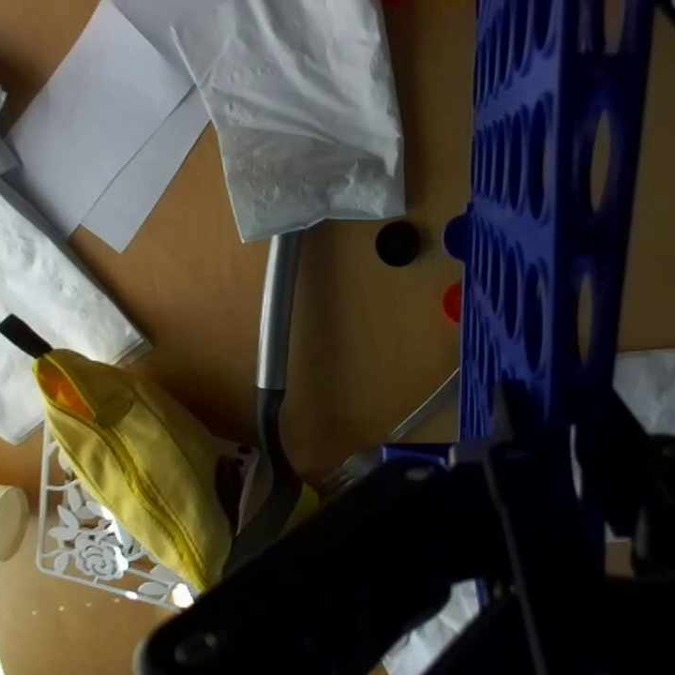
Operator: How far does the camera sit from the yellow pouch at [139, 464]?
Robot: 48.1 centimetres
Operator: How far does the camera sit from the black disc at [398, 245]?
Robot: 47.3 centimetres
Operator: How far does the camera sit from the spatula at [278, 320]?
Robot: 47.8 centimetres
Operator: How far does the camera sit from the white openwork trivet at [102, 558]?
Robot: 57.3 centimetres
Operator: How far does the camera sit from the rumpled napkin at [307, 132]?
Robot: 45.3 centimetres
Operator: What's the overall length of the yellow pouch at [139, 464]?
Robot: 17.9 centimetres
